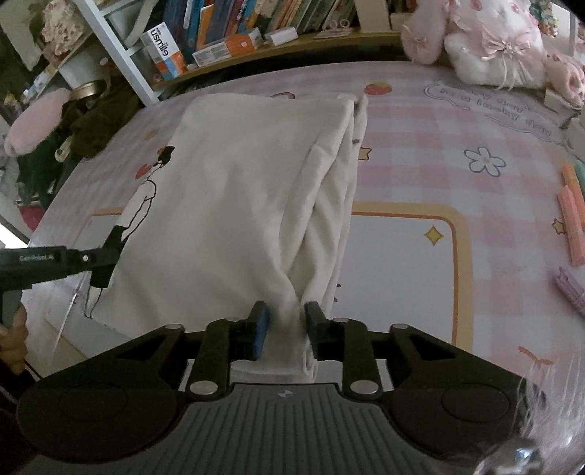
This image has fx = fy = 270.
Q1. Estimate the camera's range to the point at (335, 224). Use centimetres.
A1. 17.9 centimetres

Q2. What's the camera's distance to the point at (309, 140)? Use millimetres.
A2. 219 millimetres

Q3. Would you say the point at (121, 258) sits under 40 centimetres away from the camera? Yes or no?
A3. yes

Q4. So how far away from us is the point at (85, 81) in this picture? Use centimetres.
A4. 64.8 centimetres

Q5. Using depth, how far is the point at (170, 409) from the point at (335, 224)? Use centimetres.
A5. 15.3 centimetres

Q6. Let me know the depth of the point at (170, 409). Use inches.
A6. 1.9 inches

